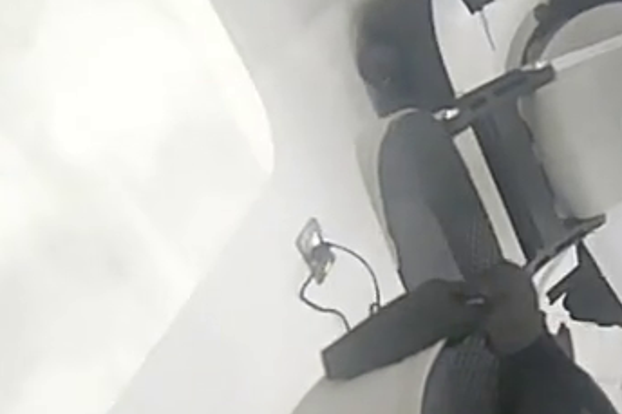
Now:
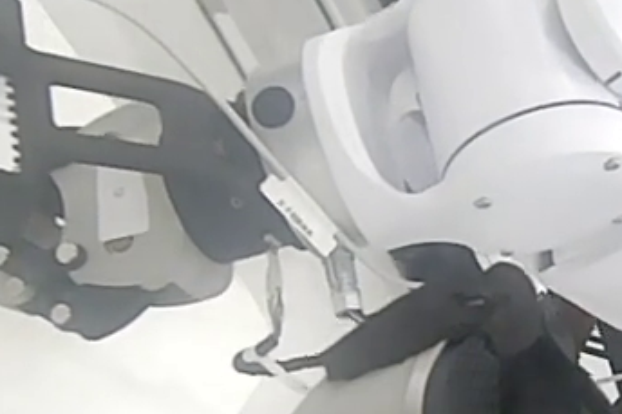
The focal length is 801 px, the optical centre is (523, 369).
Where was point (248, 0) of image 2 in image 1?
out of view
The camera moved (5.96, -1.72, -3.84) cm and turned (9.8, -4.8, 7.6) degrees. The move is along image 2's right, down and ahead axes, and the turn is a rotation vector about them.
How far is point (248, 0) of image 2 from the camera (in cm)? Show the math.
Same point in image 1: out of view, so can't triangulate
Depth by eye ≈ 209.4 cm
